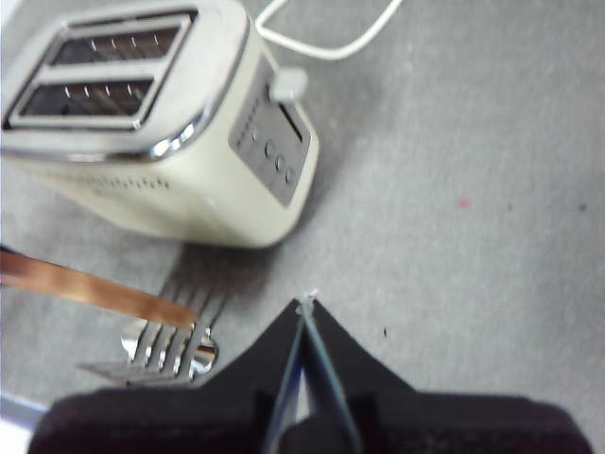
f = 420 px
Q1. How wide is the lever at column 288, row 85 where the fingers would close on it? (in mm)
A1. Around 30 millimeters, I'd say.

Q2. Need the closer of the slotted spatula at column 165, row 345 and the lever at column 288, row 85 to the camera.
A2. That's the lever.

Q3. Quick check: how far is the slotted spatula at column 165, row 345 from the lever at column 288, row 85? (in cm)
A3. Somewhere around 27.8 centimeters.

